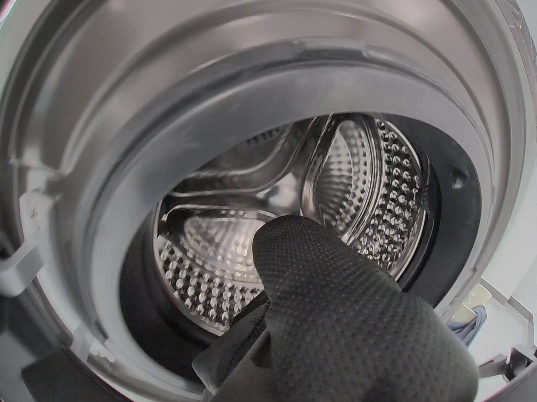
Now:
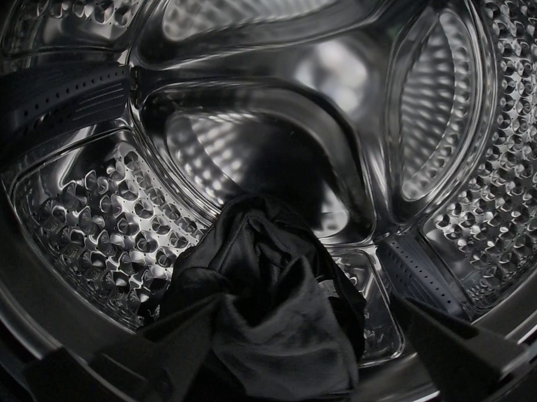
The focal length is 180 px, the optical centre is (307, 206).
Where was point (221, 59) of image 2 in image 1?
[217, 193]
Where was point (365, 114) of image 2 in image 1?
[294, 208]
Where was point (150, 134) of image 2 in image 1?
[177, 230]
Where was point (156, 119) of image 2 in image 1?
[180, 221]
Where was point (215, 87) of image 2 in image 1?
[215, 206]
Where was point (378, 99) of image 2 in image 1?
[300, 200]
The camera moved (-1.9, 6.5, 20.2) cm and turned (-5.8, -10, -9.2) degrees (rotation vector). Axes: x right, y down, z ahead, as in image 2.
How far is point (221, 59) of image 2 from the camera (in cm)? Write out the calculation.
In image 1: (217, 193)
Lens distortion: too large to triangulate
Depth by eye ≈ 13.7 cm
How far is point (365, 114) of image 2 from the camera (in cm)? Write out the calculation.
In image 1: (294, 208)
Lens distortion: too large to triangulate
Depth by eye ≈ 17.4 cm
